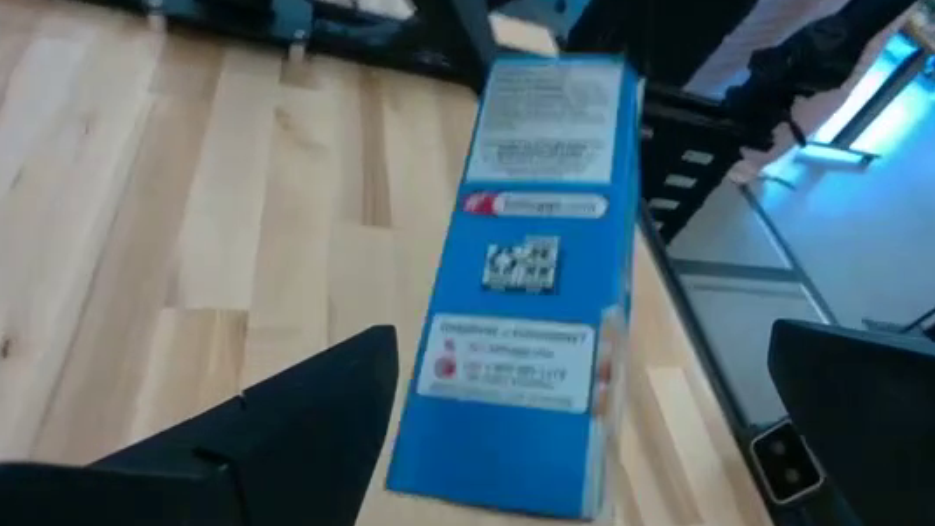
**Question:** In the real world, how wide is the box (inches)?
**Answer:** About 1.7 inches.

